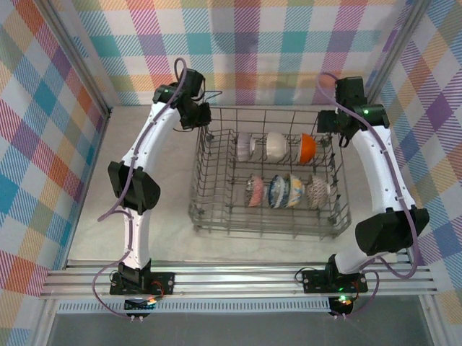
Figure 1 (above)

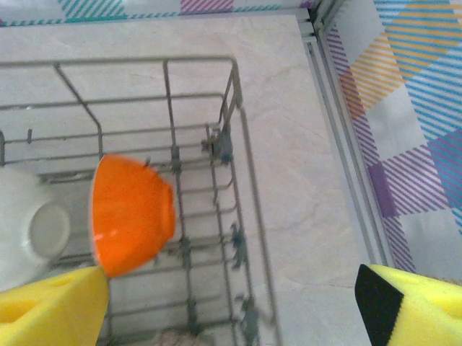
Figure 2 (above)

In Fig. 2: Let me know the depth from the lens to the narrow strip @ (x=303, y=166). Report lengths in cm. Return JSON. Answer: {"answer_cm": 41.5}
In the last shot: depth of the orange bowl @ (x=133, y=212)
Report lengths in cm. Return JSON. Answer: {"answer_cm": 23.5}
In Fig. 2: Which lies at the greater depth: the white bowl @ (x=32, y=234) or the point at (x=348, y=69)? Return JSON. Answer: {"answer": "point at (x=348, y=69)"}
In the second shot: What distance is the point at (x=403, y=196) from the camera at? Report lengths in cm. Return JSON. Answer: {"answer_cm": 41.5}
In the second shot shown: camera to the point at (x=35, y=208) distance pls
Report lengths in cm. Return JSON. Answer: {"answer_cm": 23.6}
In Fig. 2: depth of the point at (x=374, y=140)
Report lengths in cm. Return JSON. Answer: {"answer_cm": 45.8}
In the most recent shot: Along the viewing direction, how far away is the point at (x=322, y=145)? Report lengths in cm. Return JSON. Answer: {"answer_cm": 42.8}
